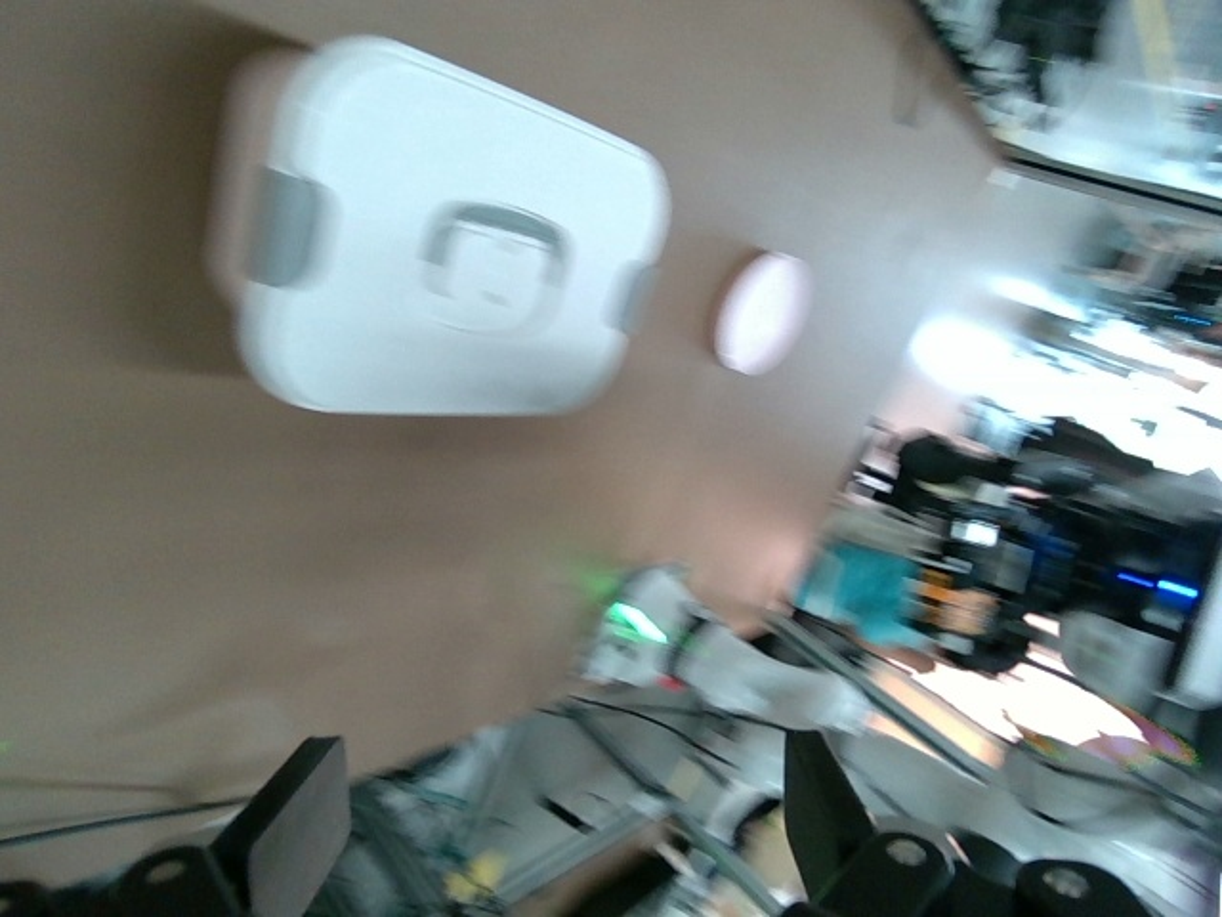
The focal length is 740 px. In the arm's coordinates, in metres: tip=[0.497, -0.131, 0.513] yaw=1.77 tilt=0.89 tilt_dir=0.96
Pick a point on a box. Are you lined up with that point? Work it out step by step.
Box: pixel (440, 230)
Going straight down, the gripper lands at: (67, 180)
Gap right in the image: about 0.181 m
Gap up in the image: about -0.041 m
Image right, in the arm's axes = (cos(yaw), sin(yaw)) = (cos(1.77), sin(1.77)) = (-0.198, 0.980)
Image up, in the arm's axes = (-sin(yaw), cos(yaw)) = (-0.980, -0.198)
Move = gap right * image right + gap up * image up = 0.181 * (-0.198, 0.980) + (-0.041) * (-0.980, -0.198) = (0.004, 0.185) m
Goal = tip + move = (0.497, -0.131) + (0.004, 0.185) = (0.501, 0.054) m
Distance to move = sqrt(0.004^2 + 0.185^2) = 0.185 m
Lined up (within 0.02 m)? 0.185 >= 0.02, so no
